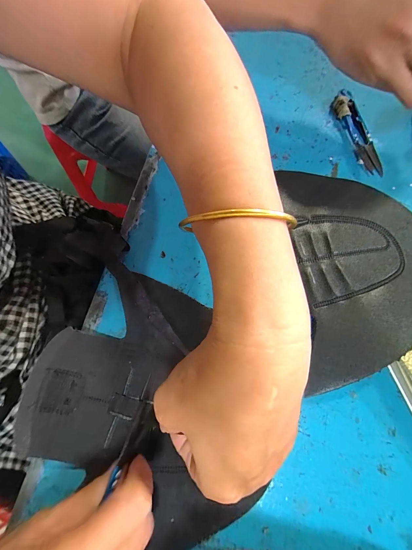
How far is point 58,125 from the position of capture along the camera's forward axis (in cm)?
52.1

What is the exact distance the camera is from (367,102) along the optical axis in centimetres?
27.8

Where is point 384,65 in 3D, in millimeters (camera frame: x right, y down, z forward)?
(137, -162, 188)

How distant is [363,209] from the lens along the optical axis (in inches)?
9.11

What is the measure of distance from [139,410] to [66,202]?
311 mm

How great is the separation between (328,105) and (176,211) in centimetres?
21.6

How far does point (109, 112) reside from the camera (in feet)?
1.53

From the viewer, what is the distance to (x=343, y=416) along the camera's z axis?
7.37 inches

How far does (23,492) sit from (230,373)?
198 mm

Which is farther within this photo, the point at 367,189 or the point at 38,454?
the point at 367,189

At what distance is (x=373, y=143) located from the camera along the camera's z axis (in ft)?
0.86

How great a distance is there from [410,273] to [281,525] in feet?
0.73

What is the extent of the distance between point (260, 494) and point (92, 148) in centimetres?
63.4

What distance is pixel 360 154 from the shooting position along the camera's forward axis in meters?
0.26

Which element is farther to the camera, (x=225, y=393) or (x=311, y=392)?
(x=311, y=392)

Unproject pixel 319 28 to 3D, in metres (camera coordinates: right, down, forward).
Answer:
(0.094, -0.205, 0.202)

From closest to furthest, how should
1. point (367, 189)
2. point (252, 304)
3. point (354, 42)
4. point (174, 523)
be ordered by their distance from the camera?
point (252, 304), point (174, 523), point (354, 42), point (367, 189)

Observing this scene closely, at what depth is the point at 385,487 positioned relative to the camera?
17.3 cm

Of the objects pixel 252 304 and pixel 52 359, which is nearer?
pixel 252 304

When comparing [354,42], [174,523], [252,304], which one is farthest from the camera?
[354,42]

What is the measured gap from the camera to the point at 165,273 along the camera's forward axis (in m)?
0.22

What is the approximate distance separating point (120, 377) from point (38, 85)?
1.800ft

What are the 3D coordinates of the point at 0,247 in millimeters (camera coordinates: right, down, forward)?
(-157, -21, 186)
